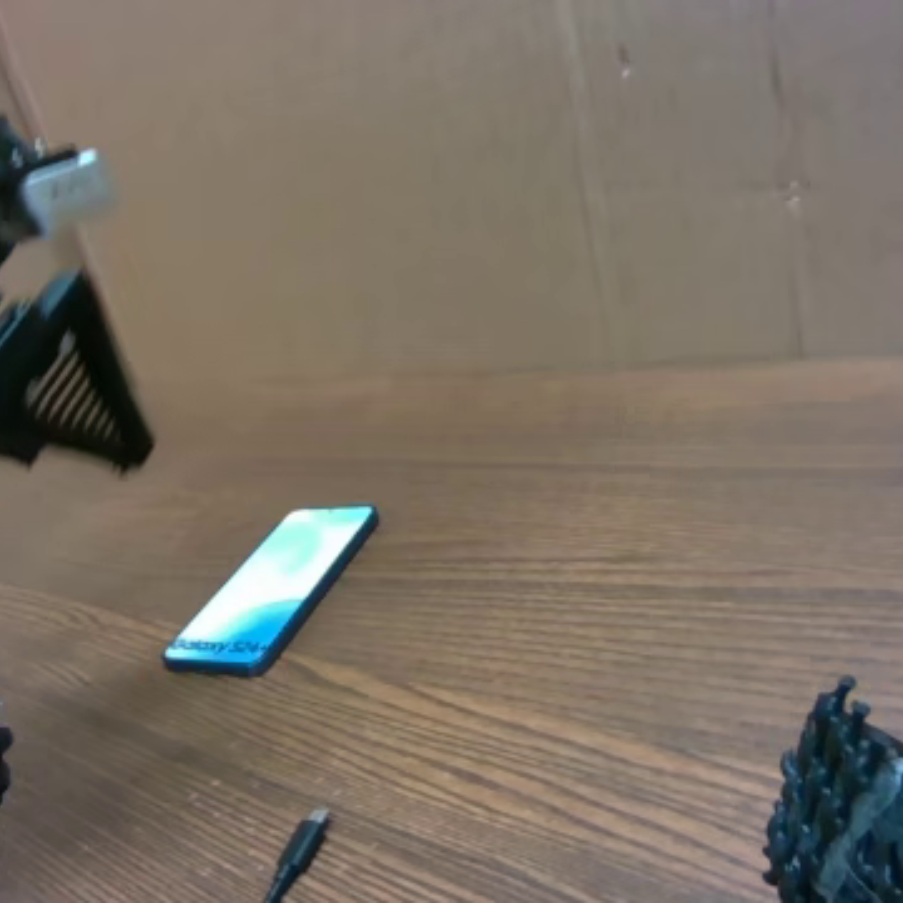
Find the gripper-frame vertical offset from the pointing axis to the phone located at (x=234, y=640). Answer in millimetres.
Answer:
Down by 218 mm
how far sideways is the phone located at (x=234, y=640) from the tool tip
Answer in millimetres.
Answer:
Left by 97 mm
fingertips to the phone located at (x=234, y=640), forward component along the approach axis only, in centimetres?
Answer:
Around 30.0 cm
